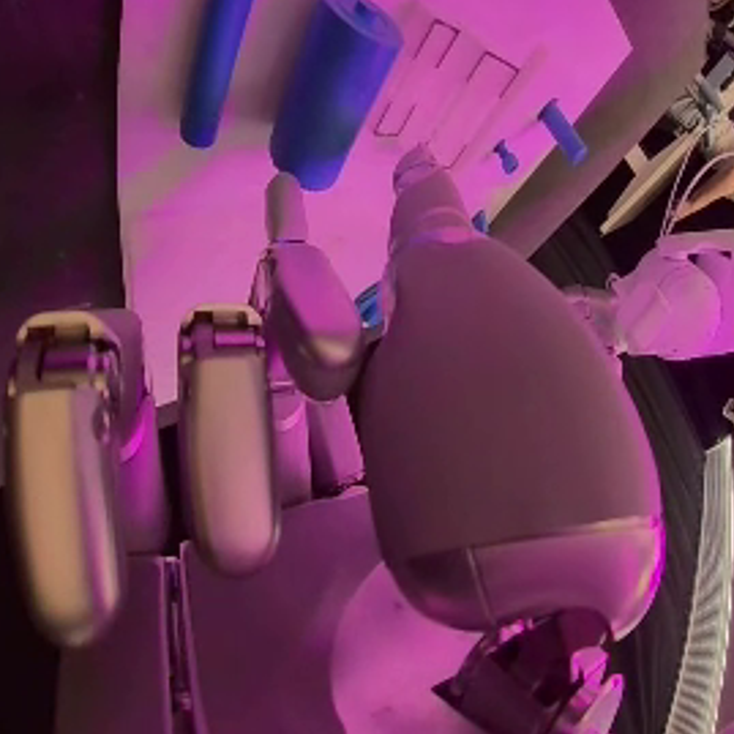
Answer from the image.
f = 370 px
### What's the camera depth reading for the surface at x=113, y=61?
(a) 5.5 inches
(b) 9.4 inches
(c) 3.2 inches
(d) 1.9 inches
c

### What's the camera depth reading for the surface at x=407, y=9?
(a) 2.5 inches
(b) 4.7 inches
(c) 1.4 inches
b

### What's the camera depth reading for the surface at x=96, y=225?
(a) 15.2 inches
(b) 5.1 inches
(c) 8.8 inches
b

### What's the camera depth reading for the surface at x=186, y=159?
(a) 3.0 inches
(b) 8.2 inches
(c) 5.0 inches
(d) 13.4 inches
c

### What's the camera depth reading for the surface at x=566, y=260?
(a) 77.1 inches
(b) 138.0 inches
a

### What's the camera depth reading for the surface at x=206, y=206?
(a) 3.0 inches
(b) 6.1 inches
b

